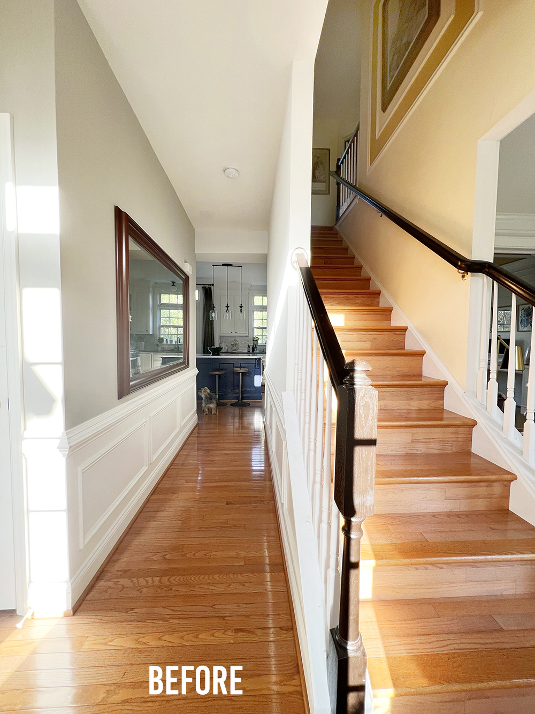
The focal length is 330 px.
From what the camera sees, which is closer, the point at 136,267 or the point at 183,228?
the point at 136,267

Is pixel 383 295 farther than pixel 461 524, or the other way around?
pixel 383 295

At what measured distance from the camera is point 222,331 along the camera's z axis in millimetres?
9289

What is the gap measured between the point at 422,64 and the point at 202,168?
192cm

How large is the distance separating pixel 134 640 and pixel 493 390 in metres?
2.12

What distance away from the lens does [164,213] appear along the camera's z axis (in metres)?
3.08

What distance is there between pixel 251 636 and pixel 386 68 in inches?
179

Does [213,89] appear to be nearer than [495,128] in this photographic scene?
No

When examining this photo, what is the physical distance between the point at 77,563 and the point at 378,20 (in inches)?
211

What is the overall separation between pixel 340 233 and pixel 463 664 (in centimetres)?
460

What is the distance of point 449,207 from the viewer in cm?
211

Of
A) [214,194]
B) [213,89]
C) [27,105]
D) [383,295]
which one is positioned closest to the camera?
[27,105]

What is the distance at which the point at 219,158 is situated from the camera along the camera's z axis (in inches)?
114

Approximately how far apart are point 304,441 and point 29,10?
2.18 m

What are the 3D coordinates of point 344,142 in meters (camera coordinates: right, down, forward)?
(1.44, -3.98, 6.07)

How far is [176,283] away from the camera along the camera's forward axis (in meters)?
3.63

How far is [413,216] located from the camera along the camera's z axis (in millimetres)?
2545

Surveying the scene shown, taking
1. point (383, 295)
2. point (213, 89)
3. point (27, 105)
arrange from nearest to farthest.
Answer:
1. point (27, 105)
2. point (213, 89)
3. point (383, 295)

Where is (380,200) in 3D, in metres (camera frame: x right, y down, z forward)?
(1.11, -1.53, 3.19)

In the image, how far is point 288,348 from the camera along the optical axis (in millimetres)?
1919

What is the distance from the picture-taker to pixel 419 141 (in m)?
2.46

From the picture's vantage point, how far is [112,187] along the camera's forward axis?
194cm

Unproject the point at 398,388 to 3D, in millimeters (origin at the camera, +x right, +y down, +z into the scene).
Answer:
(824, 198, 2047)
